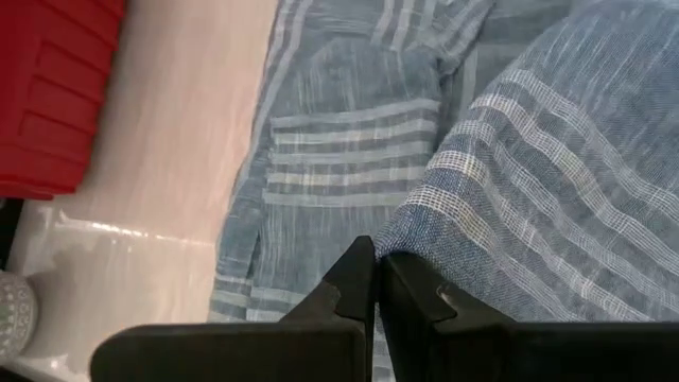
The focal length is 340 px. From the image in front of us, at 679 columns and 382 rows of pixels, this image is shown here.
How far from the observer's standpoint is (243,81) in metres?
0.319

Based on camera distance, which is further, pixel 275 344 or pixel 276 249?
pixel 276 249

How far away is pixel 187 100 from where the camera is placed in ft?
1.104

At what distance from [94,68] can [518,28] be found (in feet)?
1.303

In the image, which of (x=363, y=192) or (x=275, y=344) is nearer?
(x=275, y=344)

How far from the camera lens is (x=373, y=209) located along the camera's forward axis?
0.782 feet

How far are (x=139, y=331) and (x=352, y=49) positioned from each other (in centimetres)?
26.9

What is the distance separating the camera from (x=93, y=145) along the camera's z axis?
1.204 ft

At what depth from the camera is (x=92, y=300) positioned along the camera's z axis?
0.324 m

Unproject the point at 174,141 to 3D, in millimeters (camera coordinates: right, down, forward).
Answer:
(-163, -51, 332)

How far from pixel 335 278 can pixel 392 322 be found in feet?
0.067

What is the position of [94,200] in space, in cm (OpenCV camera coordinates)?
(-25.5, 0.6, 35.1)

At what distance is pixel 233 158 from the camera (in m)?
0.305

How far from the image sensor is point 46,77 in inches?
12.10

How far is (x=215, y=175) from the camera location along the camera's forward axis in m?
0.308

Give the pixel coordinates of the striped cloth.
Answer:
[418,229]

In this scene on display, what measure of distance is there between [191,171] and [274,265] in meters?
0.131

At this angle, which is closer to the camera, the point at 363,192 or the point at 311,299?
the point at 311,299
